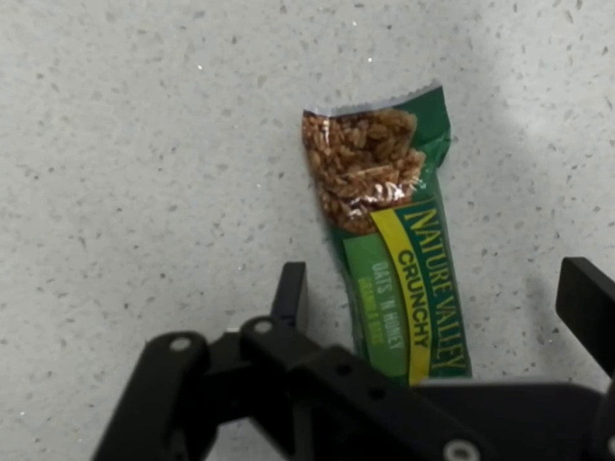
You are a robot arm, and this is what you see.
> If I'm looking through this camera, how far away is the point at (341,386)?
Estimated at 85 mm.
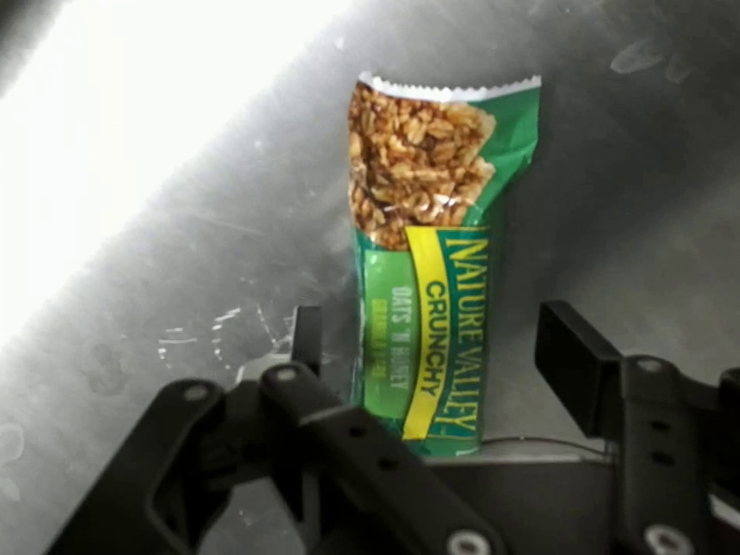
> If I'm looking through this camera, how far away is the point at (53,448)?
Estimated at 207 mm.
